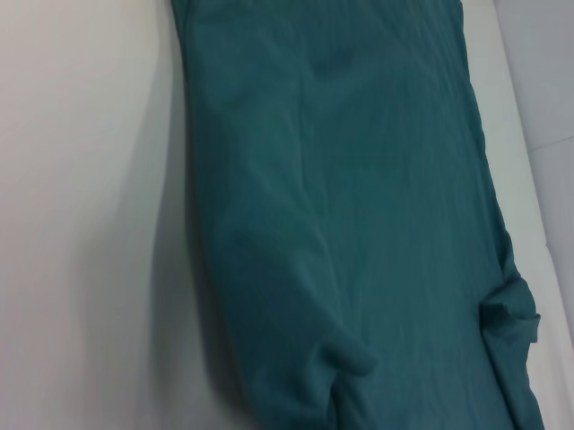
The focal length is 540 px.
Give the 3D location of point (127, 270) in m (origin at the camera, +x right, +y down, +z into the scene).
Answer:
(-0.051, 0.017, 0.184)

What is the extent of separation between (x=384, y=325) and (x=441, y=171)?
0.236 meters

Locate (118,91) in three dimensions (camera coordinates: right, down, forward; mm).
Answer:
(-59, -47, 202)

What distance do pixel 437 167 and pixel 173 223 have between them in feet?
1.171

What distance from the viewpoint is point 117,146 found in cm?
19.4

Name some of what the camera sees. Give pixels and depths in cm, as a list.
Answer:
- shirt (359, 224): 33.5 cm

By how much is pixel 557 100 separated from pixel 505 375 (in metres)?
0.729

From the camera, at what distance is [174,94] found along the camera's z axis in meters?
0.227

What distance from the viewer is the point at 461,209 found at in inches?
21.13

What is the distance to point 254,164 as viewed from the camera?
246 mm

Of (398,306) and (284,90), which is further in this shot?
(398,306)

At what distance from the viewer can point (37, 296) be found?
0.155 meters

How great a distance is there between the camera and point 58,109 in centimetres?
17.8

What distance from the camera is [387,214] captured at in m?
0.376

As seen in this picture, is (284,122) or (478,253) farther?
(478,253)

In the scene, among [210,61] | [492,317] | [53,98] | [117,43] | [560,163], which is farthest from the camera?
[560,163]

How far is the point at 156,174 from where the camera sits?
20.6 cm

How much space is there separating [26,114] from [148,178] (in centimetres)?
4.8
